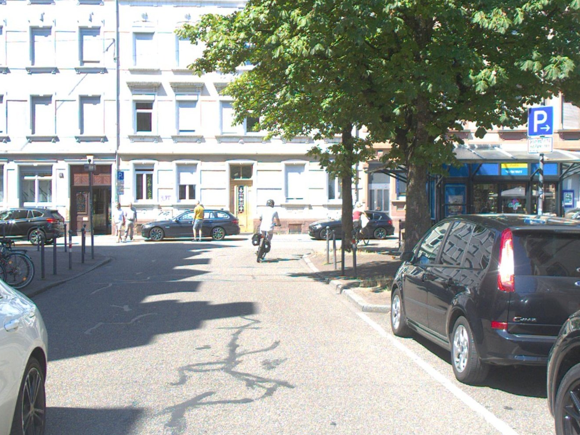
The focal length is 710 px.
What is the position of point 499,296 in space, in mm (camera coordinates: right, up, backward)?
(1872, -677, -6424)

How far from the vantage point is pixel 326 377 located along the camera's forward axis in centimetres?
693

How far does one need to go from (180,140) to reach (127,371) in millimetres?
32916

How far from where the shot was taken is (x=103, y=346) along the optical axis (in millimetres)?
8322

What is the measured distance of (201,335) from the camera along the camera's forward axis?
29.9 ft

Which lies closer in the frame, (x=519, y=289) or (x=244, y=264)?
(x=519, y=289)

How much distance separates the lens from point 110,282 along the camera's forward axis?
1613 centimetres

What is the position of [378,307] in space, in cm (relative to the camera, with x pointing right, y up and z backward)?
(145, -142, -1172)

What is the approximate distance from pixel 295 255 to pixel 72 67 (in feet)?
68.4

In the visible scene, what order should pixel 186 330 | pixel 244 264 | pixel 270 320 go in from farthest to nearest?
pixel 244 264 → pixel 270 320 → pixel 186 330

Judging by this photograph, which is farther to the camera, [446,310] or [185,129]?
[185,129]

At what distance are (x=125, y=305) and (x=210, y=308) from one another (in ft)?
5.17

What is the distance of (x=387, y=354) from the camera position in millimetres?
8116

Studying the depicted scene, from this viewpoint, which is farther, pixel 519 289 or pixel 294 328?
pixel 294 328

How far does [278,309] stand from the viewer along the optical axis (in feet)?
37.9

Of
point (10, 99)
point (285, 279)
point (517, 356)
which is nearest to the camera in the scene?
point (517, 356)

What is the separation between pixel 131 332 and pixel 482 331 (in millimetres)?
4831

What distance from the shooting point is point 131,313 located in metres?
11.1

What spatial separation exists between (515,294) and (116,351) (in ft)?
14.5

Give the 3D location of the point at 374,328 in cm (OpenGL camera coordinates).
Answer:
(118, -148, -1005)

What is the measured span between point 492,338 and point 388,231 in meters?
29.3

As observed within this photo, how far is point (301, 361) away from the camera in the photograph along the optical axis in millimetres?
7612

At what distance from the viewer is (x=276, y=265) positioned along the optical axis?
2016 cm
